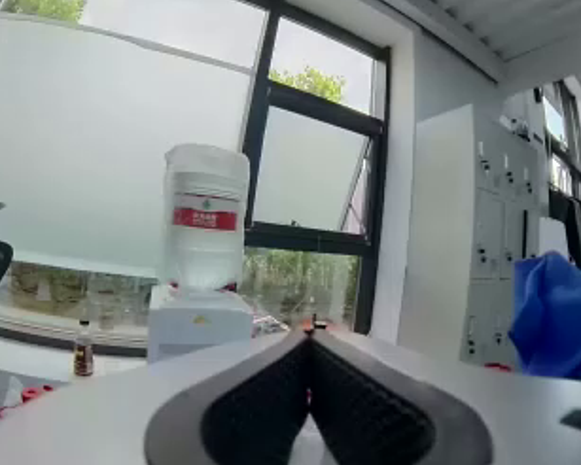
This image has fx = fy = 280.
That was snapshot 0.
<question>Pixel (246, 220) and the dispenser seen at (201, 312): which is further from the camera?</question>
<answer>pixel (246, 220)</answer>
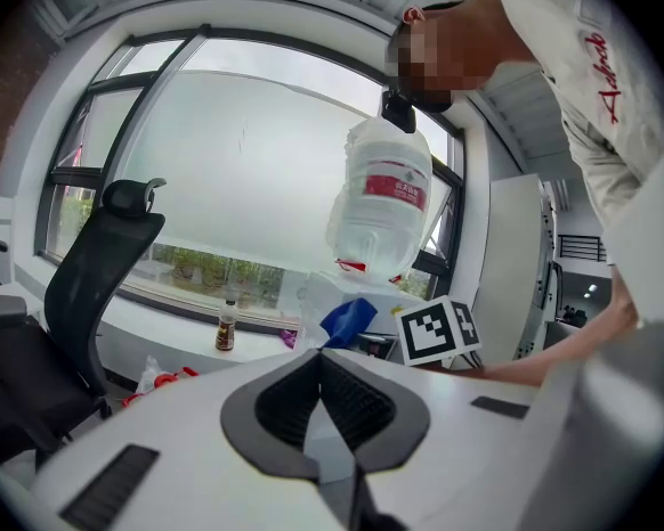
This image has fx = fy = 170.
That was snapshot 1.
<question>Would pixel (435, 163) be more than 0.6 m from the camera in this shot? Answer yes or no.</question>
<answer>yes</answer>
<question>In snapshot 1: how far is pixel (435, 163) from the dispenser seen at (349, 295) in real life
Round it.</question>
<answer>around 1.5 m</answer>
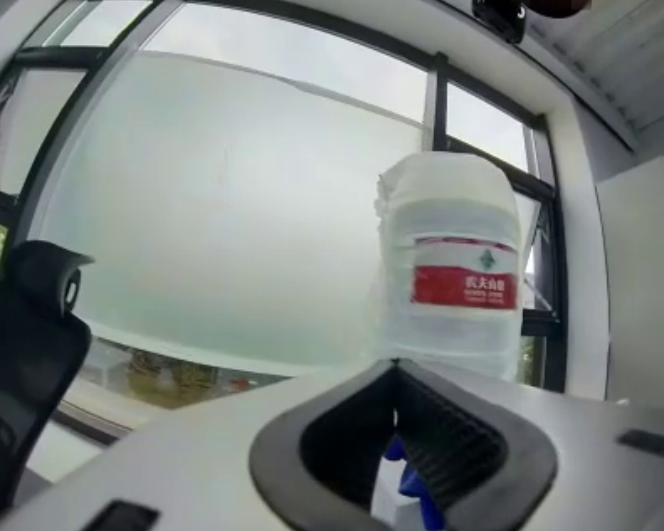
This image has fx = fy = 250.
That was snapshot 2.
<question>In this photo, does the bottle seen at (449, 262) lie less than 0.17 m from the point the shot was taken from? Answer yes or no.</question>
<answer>no</answer>
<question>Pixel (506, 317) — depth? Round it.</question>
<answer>around 0.3 m</answer>
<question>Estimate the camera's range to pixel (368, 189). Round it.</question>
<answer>around 1.0 m</answer>
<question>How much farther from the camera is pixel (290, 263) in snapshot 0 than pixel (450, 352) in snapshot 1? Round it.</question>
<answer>1.6 m</answer>
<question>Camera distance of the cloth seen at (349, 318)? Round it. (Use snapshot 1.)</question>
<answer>around 0.3 m</answer>
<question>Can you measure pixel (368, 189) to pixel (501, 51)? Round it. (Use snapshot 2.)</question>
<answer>around 1.2 m</answer>
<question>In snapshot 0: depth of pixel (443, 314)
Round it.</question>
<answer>around 1.3 m</answer>
